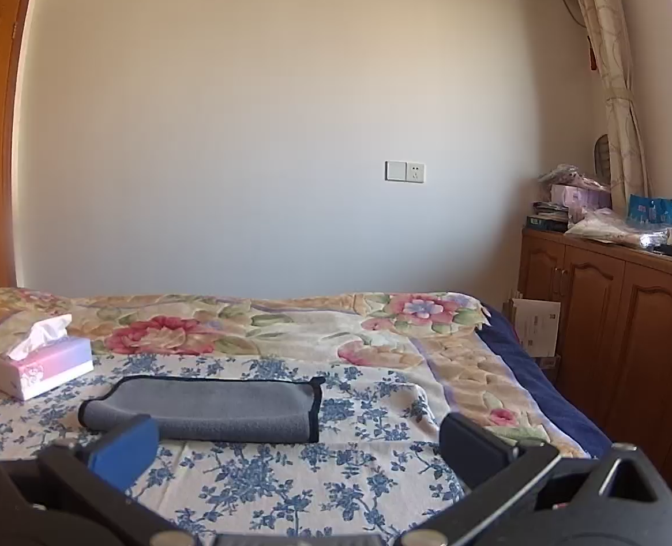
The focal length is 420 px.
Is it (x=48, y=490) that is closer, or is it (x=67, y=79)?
(x=48, y=490)

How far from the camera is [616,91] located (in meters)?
1.236

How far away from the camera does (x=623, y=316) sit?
3.298 feet

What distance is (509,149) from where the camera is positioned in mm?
1652

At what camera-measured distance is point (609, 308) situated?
108.5 cm

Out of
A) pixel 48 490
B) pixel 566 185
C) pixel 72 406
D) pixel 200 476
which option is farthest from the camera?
pixel 566 185

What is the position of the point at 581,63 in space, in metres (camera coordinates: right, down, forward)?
(1.155, -1.004, 1.583)

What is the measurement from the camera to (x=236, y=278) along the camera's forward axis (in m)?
1.705

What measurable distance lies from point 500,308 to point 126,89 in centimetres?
185.5

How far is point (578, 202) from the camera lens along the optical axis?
1.402 m

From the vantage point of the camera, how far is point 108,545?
0.045 m

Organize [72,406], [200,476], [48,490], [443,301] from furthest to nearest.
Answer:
[443,301] > [72,406] > [200,476] > [48,490]

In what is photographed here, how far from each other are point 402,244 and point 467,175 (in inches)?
15.65

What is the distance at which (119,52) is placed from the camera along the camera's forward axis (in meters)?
1.510

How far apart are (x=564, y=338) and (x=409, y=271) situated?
674mm

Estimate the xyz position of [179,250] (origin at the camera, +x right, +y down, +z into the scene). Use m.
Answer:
(-0.638, -0.101, 1.675)

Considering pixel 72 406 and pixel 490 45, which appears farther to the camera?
pixel 490 45

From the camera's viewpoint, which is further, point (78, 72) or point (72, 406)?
point (78, 72)

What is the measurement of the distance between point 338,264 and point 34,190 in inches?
56.63

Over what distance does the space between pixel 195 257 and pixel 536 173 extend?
148.0 cm

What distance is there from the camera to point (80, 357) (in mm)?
536

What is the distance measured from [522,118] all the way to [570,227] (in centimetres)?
56.1

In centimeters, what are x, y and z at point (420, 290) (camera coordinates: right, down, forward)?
(34.9, 6.7, 173.7)
